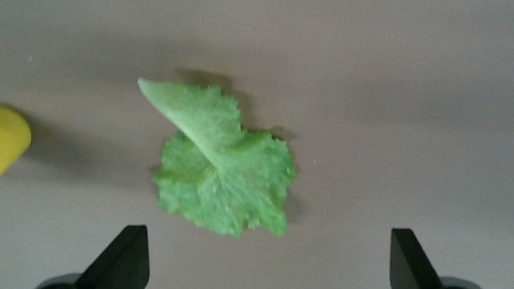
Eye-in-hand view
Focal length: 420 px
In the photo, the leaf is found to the left of the gripper.
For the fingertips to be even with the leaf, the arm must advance one hundred fifty-eight millimetres.
